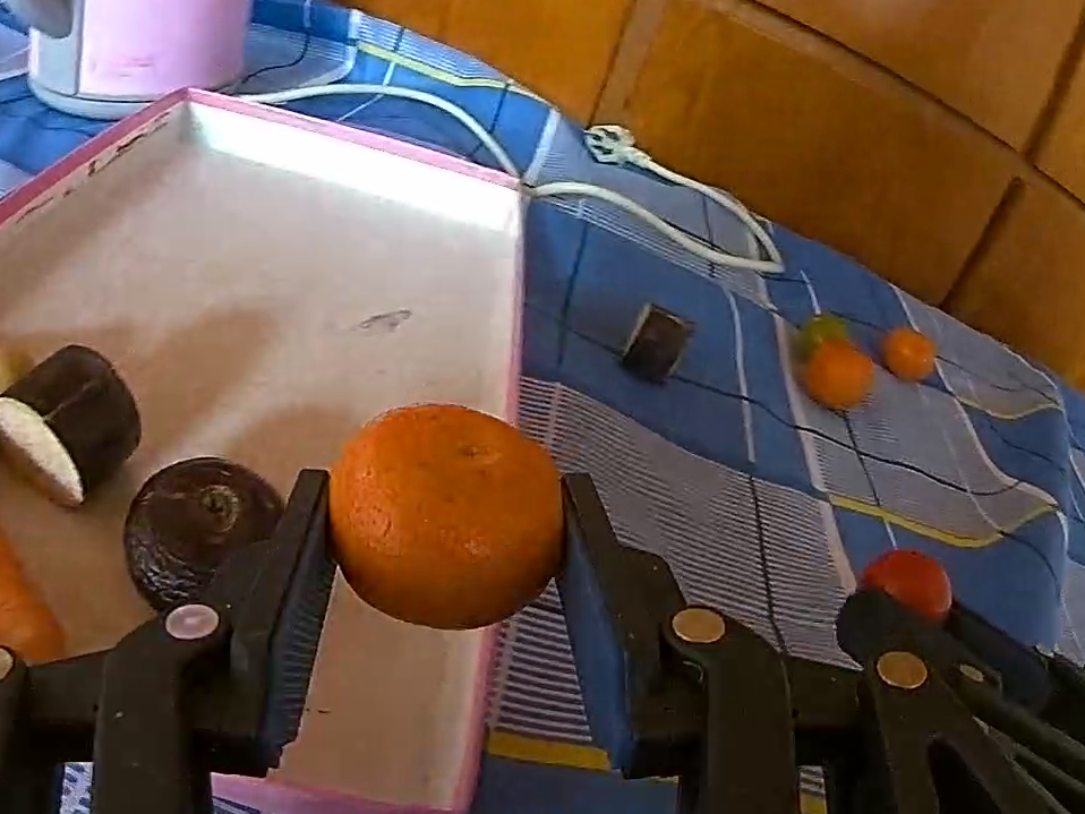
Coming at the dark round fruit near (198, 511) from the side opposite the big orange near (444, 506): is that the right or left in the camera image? left
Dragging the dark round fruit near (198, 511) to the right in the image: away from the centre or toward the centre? toward the centre
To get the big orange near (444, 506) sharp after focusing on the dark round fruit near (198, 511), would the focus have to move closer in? yes
